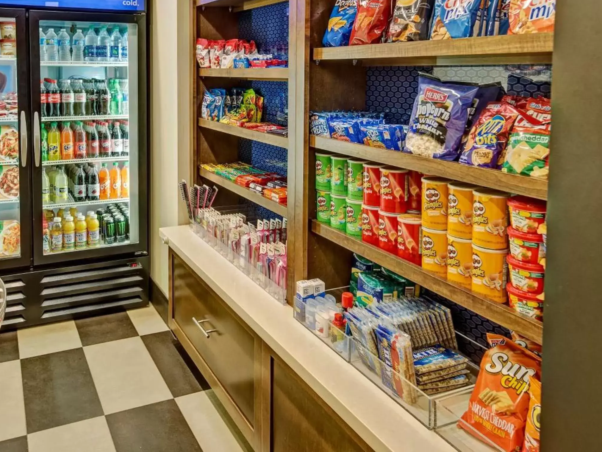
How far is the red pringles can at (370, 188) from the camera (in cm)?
194.4
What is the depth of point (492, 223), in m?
1.474
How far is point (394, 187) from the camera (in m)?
1.856
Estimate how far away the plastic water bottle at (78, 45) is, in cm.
391.8
